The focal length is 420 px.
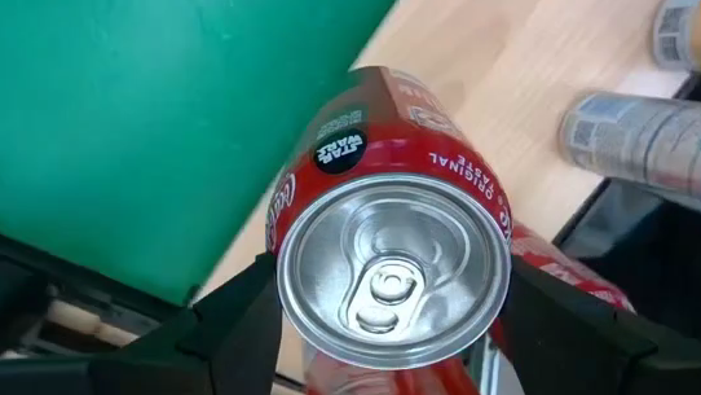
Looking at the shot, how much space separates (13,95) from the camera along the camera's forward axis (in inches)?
9.78

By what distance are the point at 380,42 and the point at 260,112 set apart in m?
0.09

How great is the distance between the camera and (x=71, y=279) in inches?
11.07

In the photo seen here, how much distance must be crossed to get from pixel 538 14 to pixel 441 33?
2.55 inches

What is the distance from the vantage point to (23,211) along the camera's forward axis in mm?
269

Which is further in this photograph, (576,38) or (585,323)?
(576,38)

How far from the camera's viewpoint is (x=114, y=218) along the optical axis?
0.28 m

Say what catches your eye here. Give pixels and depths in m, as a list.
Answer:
- silver pull-tab lid [395,282]: 0.090 m

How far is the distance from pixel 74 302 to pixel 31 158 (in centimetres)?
9.9

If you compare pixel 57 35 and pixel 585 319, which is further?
pixel 57 35

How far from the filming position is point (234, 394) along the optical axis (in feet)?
0.23

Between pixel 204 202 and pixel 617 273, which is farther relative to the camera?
pixel 617 273

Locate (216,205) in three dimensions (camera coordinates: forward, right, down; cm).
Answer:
(29.6, -9.5, 0.6)

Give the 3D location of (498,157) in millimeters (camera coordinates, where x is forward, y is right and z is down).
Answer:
(278, 99, -27)

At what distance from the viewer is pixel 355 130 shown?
3.66 inches

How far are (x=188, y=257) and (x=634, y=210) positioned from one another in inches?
13.08

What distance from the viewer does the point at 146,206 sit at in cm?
28.6

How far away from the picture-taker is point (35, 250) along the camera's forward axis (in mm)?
277
